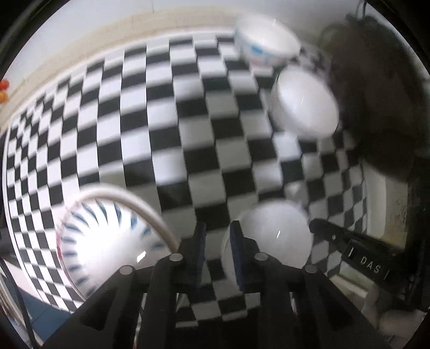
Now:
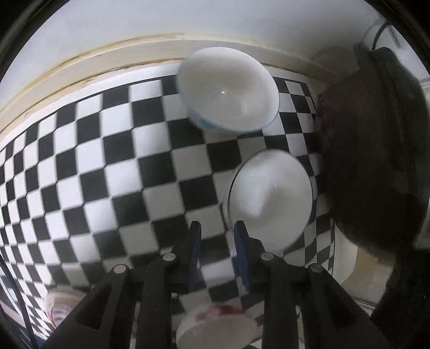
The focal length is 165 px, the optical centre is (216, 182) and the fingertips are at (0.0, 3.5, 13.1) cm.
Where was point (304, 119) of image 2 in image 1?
[322, 73]
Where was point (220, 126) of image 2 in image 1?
[265, 48]
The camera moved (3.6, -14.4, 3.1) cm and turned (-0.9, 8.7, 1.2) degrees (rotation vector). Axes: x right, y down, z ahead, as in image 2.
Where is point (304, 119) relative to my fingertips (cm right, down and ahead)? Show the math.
In image 1: (322, 73)
Lens distortion: too large to triangulate
Depth by eye ≈ 25.1 cm
Right of the camera ≈ 15.8 cm
Down from the camera ≈ -11.4 cm
From the fingertips = (right, down, depth) − fingertips = (15.8, -11.4, 25.1) − (0.0, 3.5, 13.1) = (15.8, -14.9, 12.0) cm
Is that point where the fingertips would close? no
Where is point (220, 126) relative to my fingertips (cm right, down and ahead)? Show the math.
In image 1: (265, 48)
Lens distortion: too large to triangulate
Depth by eye ≈ 14.1 cm
Right of the camera ≈ 0.3 cm
Down from the camera ≈ -5.1 cm
From the fingertips = (right, down, depth) − fingertips = (0.3, -5.1, 14.1) − (0.0, 3.5, 13.1) = (0.3, -8.6, 1.0) cm
Is that point where the fingertips would close? no
